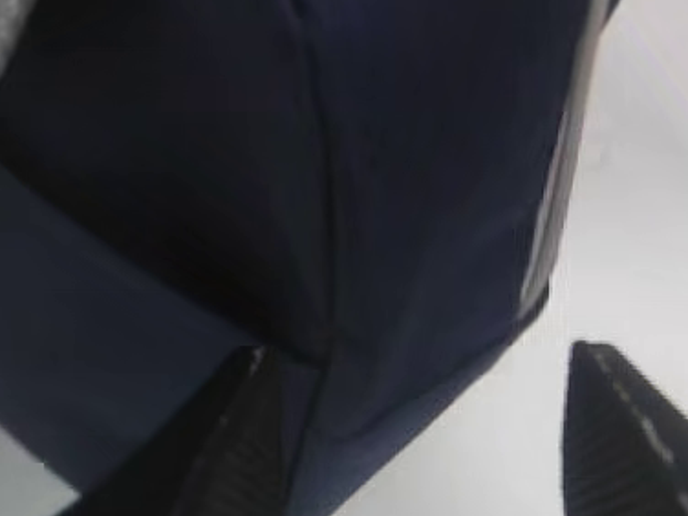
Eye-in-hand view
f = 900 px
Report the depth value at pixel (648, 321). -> 38.9 centimetres
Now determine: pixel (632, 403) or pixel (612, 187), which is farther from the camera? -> pixel (612, 187)
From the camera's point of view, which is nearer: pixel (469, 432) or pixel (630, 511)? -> pixel (630, 511)
